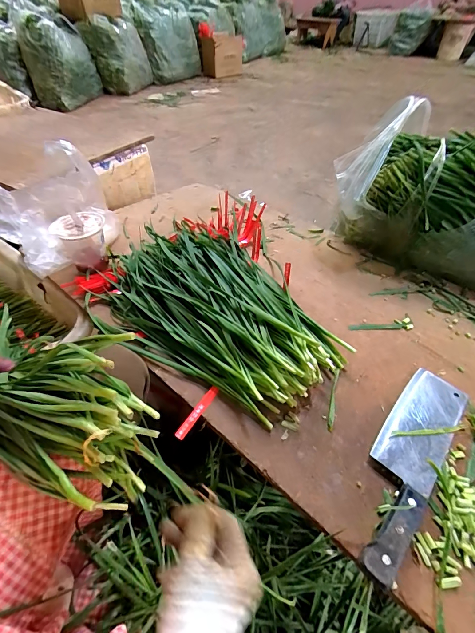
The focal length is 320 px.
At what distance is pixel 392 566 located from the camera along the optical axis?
28.5 cm

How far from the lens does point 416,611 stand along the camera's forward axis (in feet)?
0.923

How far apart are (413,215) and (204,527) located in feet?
1.914

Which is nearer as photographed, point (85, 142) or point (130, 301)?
point (130, 301)

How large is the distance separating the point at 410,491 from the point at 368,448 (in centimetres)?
5.8

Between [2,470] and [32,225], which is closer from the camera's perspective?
[2,470]

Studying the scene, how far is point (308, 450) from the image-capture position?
0.376 meters

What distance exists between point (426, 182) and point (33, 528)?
72.8cm

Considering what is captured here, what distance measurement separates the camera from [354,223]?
0.640 meters

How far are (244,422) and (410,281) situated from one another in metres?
0.438

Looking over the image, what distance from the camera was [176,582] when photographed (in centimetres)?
23.0

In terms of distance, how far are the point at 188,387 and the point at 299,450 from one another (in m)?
0.164

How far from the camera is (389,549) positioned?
11.60 inches

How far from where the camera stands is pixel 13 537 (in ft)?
0.991

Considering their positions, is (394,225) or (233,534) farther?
(394,225)

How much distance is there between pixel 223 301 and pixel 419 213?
1.280 ft

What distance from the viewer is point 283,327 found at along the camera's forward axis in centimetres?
40.9

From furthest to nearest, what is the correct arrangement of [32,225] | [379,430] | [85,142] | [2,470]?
[85,142], [32,225], [379,430], [2,470]

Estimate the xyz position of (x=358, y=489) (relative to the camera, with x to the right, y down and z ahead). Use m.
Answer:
(0.134, 0.191, 0.348)

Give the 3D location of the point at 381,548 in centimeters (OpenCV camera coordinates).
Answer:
(13.5, 21.7, 29.5)

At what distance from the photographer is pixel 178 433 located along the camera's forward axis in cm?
38.6

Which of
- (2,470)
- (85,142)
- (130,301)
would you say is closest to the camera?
(2,470)

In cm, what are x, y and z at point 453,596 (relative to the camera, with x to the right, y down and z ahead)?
(19.8, 25.7, 29.0)
